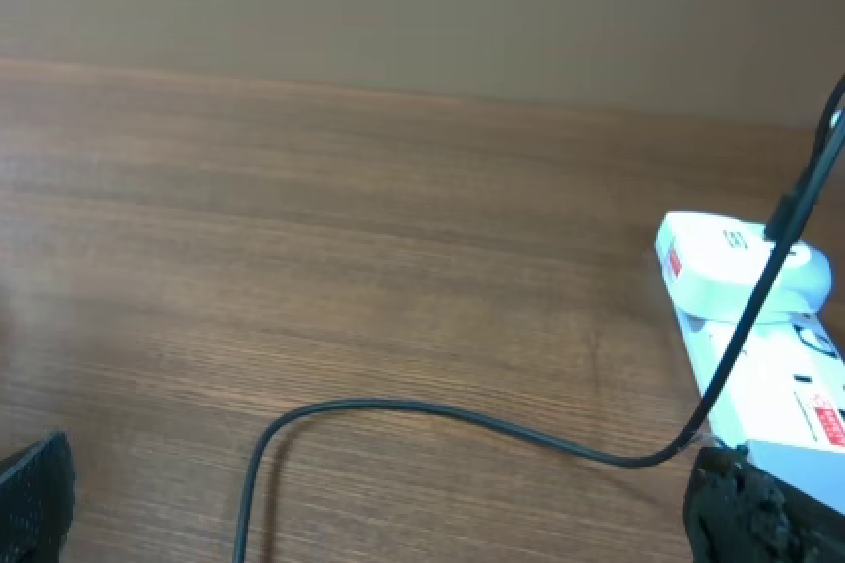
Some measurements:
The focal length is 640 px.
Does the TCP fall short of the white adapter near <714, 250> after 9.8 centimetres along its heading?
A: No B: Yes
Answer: B
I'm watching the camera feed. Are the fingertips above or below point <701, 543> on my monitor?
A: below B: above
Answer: B
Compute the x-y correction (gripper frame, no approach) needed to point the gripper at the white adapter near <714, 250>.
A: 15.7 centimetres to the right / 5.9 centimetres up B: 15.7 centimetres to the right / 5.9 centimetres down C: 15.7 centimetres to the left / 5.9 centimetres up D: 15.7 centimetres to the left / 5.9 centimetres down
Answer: B
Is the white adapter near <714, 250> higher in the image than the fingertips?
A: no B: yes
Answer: B
